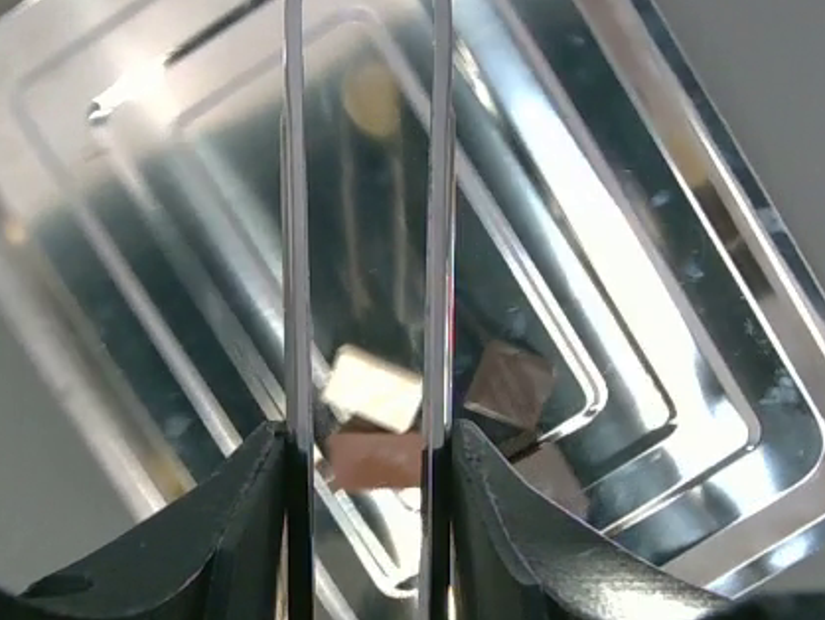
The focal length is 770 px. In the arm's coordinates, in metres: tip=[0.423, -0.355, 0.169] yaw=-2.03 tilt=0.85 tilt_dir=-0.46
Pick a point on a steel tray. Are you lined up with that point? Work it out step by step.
Steel tray: at (77, 123)
Spot straight below the gripper: (372, 385)
Error right in the picture ≈ -0.111 m
Error up in the picture ≈ 0.098 m
Picture right, in the arm's axes = (cos(yaw), sin(yaw)) = (cos(-2.03), sin(-2.03)) = (-0.443, -0.896)
Picture up, in the arm's axes = (-sin(yaw), cos(yaw)) = (0.896, -0.443)
Move = error right · picture right + error up · picture up = -0.111 · (-0.443, -0.896) + 0.098 · (0.896, -0.443) = (0.137, 0.056) m
Target = tip + move = (0.423, -0.355) + (0.137, 0.056) = (0.560, -0.299) m
Distance to move = √(0.137² + 0.056²) = 0.148 m
Lined up (within 0.02 m)? 0.148 ≥ 0.02, so no
